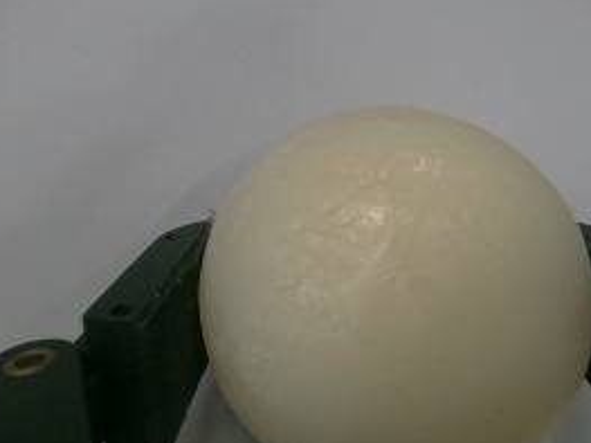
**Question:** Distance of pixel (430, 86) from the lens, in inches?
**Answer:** Its depth is about 5.1 inches.

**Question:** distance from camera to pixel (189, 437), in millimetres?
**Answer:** Looks like 98 millimetres.

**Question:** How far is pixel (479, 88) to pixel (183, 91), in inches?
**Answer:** Just about 3.1 inches.

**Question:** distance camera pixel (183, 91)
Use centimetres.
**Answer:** Somewhere near 13.1 centimetres.

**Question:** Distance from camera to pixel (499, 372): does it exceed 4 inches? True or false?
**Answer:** false

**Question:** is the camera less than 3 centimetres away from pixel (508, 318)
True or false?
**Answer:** false

